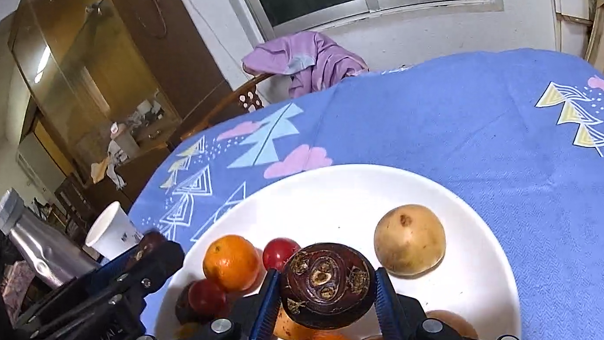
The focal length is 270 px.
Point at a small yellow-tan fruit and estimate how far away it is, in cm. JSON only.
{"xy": [410, 235], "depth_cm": 14.8}
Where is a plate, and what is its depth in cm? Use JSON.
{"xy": [337, 203], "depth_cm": 22.1}
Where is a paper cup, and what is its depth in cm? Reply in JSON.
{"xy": [111, 235], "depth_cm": 23.9}
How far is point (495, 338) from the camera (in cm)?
10.4
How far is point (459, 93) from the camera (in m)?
0.289
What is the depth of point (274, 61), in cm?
87.8
